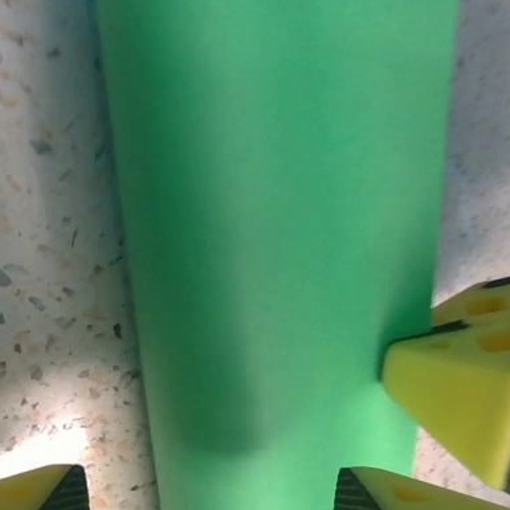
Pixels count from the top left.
1. Sideways adjustment for the paper at <277, 223>? No need to be exact.
13 mm right
2. How far should I advance the hand so its fingertips are level with the paper at <277, 223>? No need to be exact.
34 mm
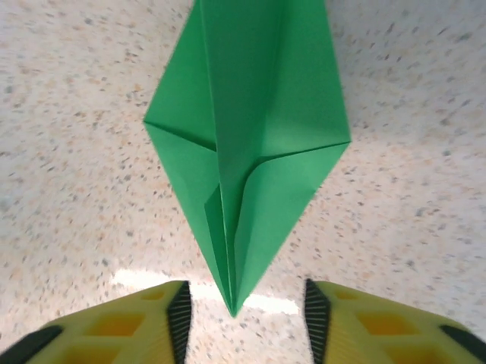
3. How far should I advance the hand so its fingertips are level with the wings at <250, 114>? No need to be exact.
83 mm
